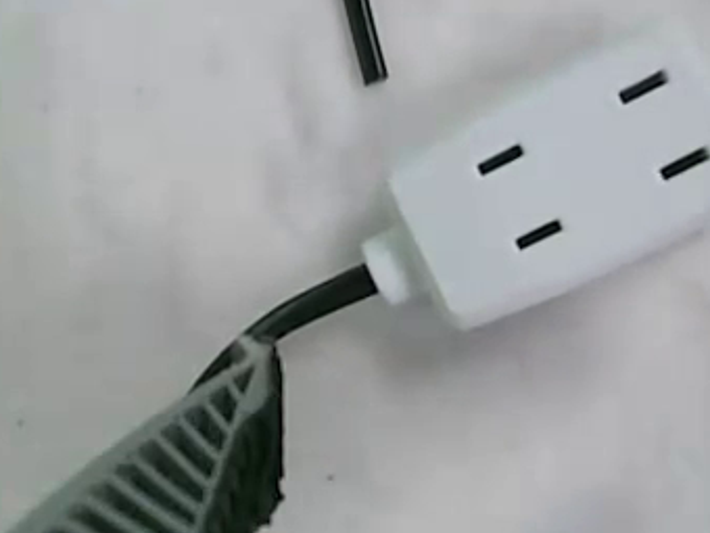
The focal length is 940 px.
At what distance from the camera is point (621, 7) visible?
0.146 metres

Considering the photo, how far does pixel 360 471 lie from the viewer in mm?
154

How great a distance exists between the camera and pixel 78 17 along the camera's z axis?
0.530 feet

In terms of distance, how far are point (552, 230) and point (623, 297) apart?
24 millimetres

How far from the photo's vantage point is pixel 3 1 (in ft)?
0.538

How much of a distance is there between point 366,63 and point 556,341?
2.09 inches

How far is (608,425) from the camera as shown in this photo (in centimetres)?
14.7

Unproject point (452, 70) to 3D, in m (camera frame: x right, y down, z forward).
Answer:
(0.016, -0.032, 0.151)

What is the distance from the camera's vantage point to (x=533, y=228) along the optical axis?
0.429ft

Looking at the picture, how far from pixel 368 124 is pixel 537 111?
0.032m

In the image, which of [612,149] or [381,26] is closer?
[612,149]

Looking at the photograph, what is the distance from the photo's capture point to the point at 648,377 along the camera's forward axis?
146 millimetres

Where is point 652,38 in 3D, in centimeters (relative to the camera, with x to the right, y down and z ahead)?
(4.0, -3.1, 12.7)

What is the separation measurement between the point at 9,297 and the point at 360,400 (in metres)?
0.064

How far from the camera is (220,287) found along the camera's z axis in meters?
0.157

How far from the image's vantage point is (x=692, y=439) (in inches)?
5.71

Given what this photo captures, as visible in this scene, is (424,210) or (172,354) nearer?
(424,210)

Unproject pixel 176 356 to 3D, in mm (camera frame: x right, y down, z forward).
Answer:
(-30, 15, 159)

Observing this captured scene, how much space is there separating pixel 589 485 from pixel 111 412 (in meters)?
0.079

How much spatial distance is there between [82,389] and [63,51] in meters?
0.059
